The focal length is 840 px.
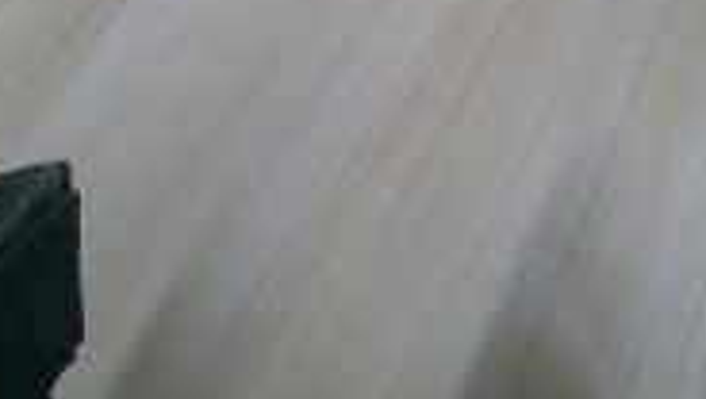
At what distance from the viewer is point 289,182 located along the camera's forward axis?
130mm

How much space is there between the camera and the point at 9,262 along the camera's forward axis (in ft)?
0.242

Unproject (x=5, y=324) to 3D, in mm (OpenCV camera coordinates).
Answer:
(-31, 11, 73)

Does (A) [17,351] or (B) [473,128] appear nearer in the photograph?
(A) [17,351]

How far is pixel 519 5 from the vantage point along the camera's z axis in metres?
0.146

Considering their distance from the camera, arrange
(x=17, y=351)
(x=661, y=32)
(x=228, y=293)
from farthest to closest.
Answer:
(x=661, y=32) → (x=228, y=293) → (x=17, y=351)

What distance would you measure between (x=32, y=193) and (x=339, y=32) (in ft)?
0.233

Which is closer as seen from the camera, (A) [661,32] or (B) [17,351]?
(B) [17,351]

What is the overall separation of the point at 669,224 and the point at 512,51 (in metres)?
0.038

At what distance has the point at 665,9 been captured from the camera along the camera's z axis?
0.148m

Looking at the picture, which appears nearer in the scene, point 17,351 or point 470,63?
point 17,351

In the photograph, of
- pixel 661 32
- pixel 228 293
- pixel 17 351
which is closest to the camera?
pixel 17 351

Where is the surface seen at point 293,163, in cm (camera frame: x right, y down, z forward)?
(-0.9, -0.6, 13.1)

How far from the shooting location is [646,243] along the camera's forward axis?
0.132 meters

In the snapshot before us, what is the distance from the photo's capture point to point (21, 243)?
2.99 inches

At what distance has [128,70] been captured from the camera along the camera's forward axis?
134mm

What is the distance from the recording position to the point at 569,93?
5.53 inches

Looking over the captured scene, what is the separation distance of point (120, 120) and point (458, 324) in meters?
0.061

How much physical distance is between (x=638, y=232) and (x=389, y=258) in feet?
0.131

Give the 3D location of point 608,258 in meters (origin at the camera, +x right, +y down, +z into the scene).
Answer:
(0.039, 0.009, 0.131)

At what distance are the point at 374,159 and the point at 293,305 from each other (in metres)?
0.027

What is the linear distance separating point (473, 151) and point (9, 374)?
0.082 metres

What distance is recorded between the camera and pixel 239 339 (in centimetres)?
12.1
